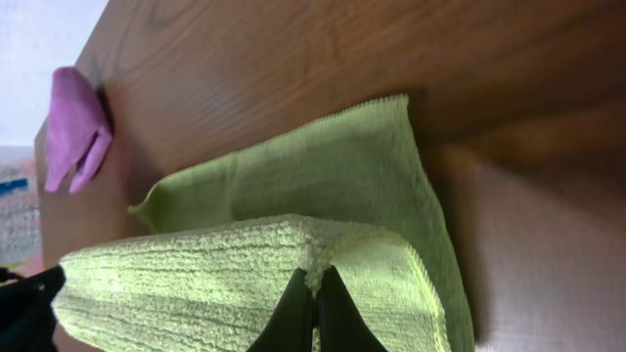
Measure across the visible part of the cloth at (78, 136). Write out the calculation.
Physical span ≈ 17.2 cm
Endpoints: (77, 191), (81, 75)
Apparent span = √((81 - 77)² + (191 - 75)²) = 116 px
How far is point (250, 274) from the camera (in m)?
0.14
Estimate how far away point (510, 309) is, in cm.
12.9
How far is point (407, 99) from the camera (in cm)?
15.6
